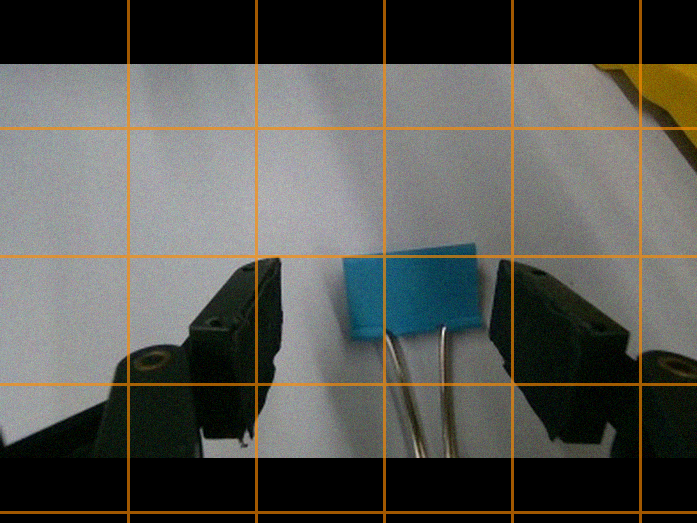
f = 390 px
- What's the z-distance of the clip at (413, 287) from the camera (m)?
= 0.122
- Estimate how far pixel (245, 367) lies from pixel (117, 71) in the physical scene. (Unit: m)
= 0.172
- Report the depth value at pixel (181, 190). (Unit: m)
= 0.152
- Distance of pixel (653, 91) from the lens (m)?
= 0.142
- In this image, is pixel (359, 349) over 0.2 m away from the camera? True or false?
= false
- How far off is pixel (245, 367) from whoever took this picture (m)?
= 0.070
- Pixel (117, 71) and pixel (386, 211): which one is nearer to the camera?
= pixel (386, 211)
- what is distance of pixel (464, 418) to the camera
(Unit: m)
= 0.119
